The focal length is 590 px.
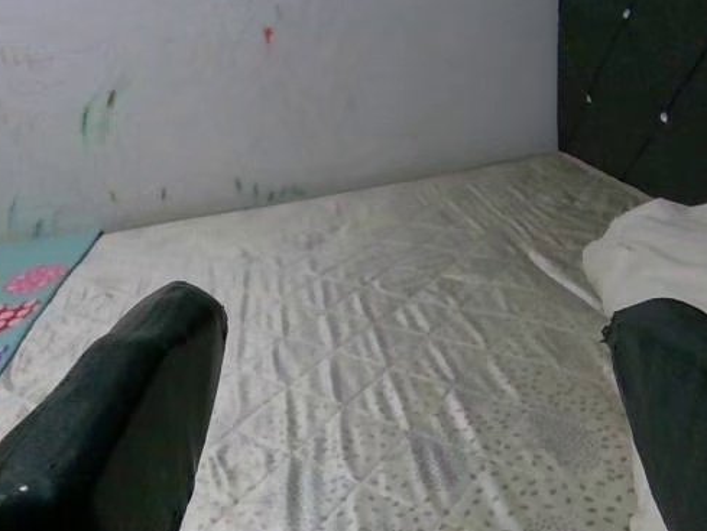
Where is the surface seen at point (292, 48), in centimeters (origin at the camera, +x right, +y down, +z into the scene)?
(-14.3, -50.7, 140.7)

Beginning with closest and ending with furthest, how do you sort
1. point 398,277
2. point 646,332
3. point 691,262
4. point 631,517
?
point 646,332, point 631,517, point 691,262, point 398,277

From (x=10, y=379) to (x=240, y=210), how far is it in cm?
69.9

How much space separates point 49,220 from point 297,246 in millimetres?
684

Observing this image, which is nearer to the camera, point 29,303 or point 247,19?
point 29,303

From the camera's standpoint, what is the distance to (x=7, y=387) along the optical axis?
2.962 ft

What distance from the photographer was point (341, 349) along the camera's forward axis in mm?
855

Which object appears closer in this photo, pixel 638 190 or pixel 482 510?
pixel 482 510

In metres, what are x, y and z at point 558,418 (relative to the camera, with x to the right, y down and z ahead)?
(0.239, 0.179, 0.667)

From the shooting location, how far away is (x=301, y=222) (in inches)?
53.33

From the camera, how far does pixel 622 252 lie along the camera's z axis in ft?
2.53

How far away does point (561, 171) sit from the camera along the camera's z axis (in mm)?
1406

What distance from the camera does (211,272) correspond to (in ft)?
3.84

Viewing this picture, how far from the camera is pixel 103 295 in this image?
1.15 meters

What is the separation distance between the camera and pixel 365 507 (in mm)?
588

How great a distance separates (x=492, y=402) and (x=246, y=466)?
30.2 centimetres

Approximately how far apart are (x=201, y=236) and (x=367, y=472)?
862 millimetres

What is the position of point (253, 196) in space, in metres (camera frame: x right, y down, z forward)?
(-0.255, -0.174, 1.520)

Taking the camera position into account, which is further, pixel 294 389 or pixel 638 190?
pixel 638 190

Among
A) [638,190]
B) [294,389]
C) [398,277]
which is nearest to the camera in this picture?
[294,389]

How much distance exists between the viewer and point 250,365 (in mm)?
853

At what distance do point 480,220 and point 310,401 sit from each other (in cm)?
62.3

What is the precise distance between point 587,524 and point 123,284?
96.0cm
